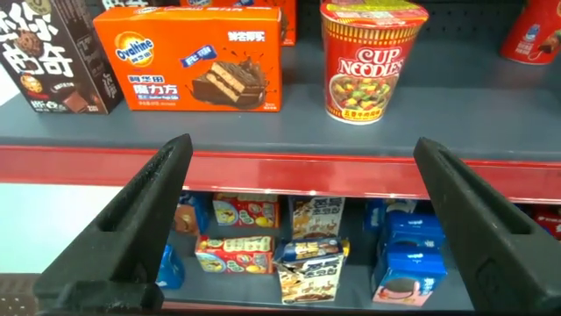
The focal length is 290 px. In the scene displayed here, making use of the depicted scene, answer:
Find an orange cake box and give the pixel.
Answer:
[202,57]

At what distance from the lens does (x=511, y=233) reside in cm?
7.8

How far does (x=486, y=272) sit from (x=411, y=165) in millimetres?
165

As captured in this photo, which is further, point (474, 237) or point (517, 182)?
point (517, 182)

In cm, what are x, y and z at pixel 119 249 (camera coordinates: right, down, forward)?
(-4.0, 2.2, 7.1)

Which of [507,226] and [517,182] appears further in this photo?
[517,182]

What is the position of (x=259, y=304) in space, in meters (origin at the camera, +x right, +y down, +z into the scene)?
(-0.036, 0.248, 0.501)

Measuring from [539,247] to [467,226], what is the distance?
0.058ft

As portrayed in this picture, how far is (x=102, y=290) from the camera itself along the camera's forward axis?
6.2 cm

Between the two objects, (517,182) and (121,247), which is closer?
(121,247)

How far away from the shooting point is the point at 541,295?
62 mm

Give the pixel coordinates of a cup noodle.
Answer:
[372, 57]

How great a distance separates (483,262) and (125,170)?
266 mm

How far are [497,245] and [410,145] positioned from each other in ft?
0.598

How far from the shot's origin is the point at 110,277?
0.064 metres

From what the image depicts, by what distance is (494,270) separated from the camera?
77 mm

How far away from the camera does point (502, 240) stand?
75mm

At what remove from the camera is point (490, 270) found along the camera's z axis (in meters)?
0.078

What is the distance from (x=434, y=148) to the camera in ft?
0.370
